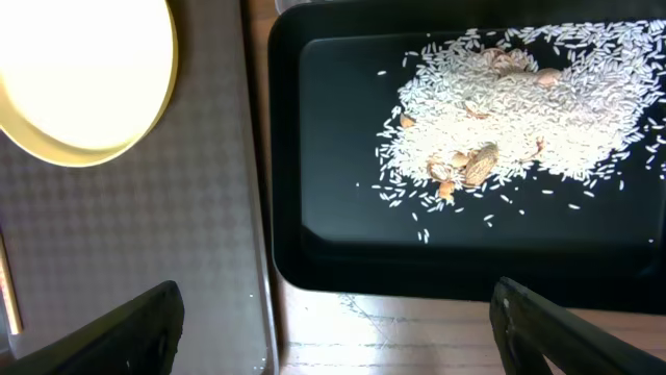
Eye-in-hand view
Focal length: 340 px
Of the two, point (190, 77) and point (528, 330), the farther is point (190, 77).
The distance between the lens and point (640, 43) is 212 mm.
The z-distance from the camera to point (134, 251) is 296 mm.
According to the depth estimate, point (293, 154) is 256 mm from the camera.
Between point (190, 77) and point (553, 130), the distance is 268 mm.
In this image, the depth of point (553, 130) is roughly 225 mm.
